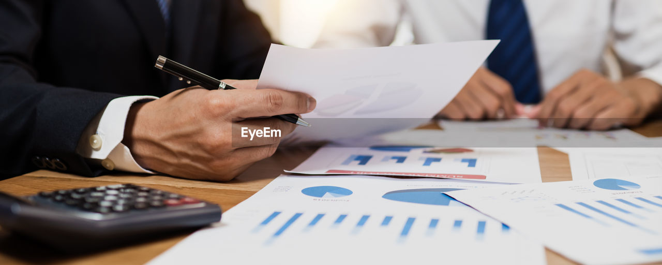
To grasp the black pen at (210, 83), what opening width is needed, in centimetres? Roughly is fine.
1
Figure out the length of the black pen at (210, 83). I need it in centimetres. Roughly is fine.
13
